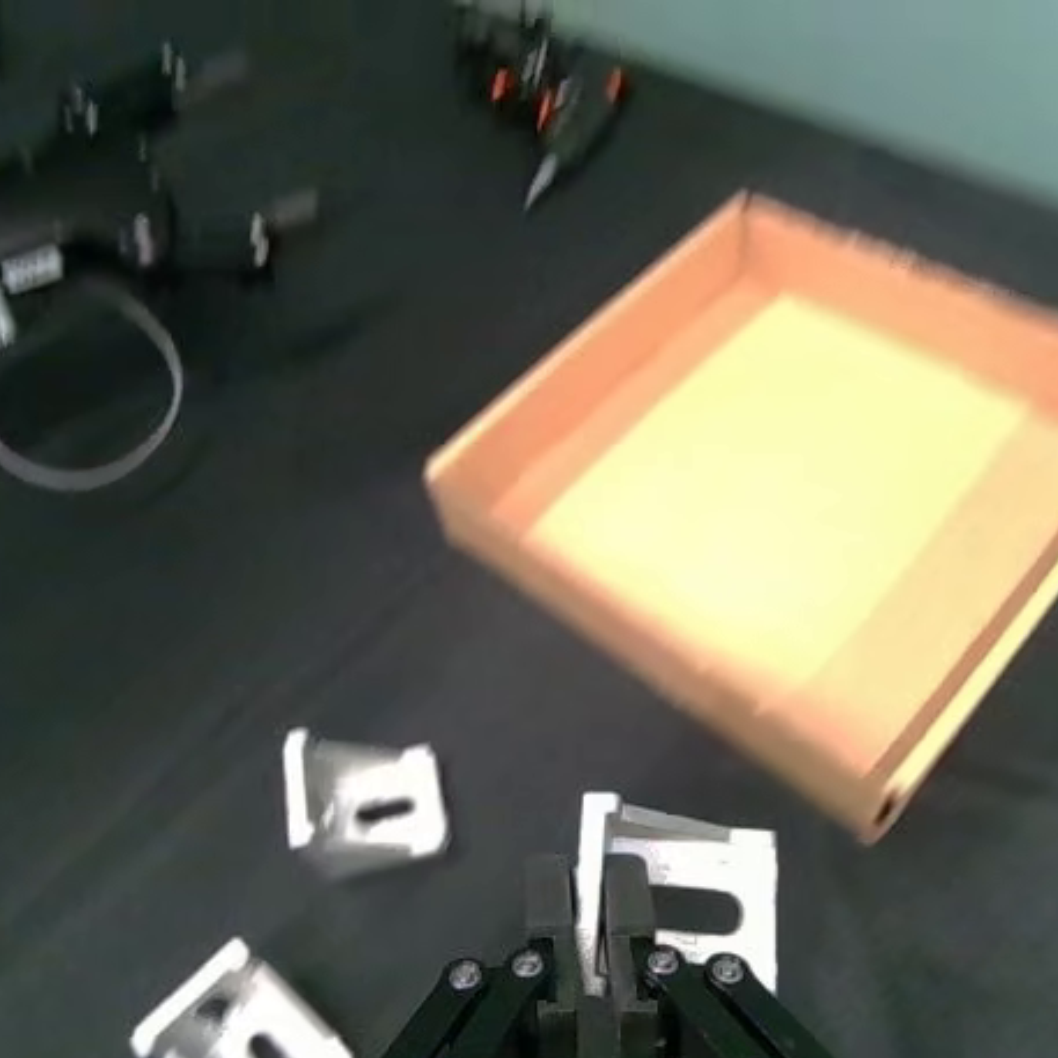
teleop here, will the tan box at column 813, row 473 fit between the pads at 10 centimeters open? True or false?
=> false
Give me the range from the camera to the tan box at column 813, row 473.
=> 14.5 inches
